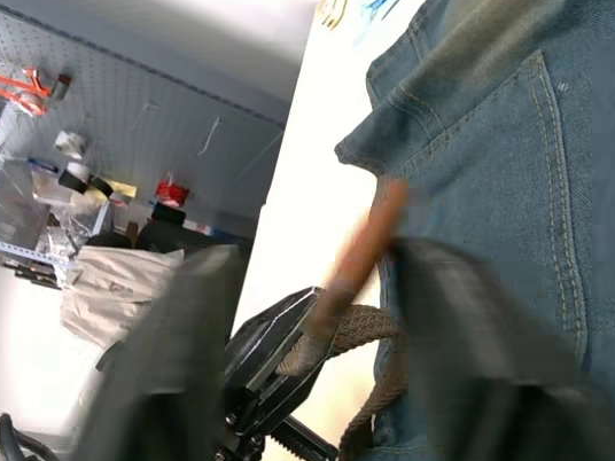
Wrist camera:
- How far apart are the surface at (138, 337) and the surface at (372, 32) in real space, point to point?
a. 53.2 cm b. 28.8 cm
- a
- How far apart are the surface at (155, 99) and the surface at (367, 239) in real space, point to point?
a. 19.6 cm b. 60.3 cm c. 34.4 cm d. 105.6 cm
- d
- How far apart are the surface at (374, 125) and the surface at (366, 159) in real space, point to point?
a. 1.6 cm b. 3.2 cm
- b
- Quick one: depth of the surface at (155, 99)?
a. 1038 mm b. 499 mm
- a
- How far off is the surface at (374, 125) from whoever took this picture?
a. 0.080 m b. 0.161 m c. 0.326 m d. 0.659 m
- c
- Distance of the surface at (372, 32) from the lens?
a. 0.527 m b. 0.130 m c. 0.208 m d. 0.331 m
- a
